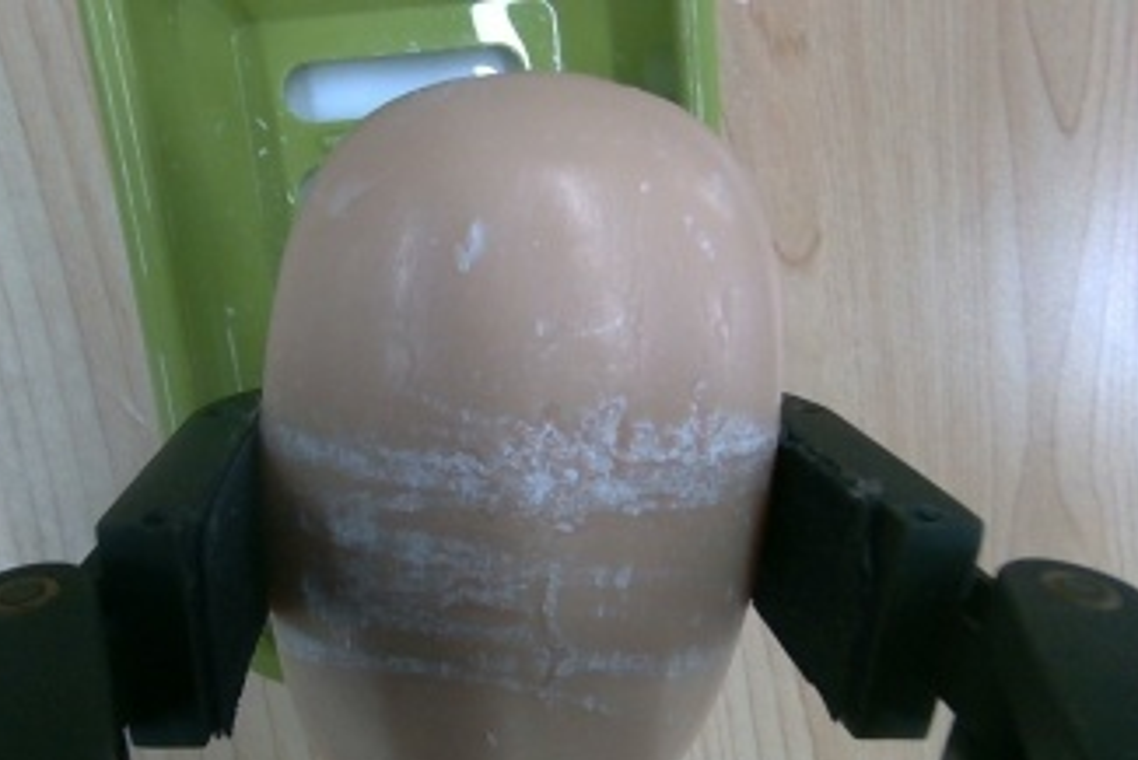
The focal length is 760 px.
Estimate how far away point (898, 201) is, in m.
0.161
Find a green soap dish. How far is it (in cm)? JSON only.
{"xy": [236, 78], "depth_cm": 12.3}
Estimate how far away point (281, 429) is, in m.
0.071
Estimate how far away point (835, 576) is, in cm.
7.1
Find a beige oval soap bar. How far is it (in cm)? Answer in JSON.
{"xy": [519, 404], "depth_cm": 6.3}
